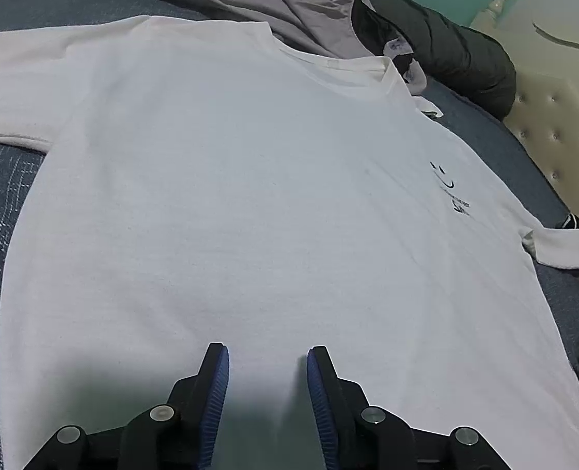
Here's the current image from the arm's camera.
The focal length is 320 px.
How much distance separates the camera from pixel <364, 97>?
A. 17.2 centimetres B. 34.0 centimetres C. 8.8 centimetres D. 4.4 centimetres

B

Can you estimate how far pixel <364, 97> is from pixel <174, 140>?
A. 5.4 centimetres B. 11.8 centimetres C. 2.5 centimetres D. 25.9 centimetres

D

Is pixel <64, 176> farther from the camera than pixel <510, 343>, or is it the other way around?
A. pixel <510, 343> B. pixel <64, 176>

A

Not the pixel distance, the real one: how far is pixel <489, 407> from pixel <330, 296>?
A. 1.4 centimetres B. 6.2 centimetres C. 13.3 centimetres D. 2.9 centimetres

C

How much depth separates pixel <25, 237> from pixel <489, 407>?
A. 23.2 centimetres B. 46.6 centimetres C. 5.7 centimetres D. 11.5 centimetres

C

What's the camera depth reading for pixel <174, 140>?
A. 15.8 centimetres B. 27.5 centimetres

A

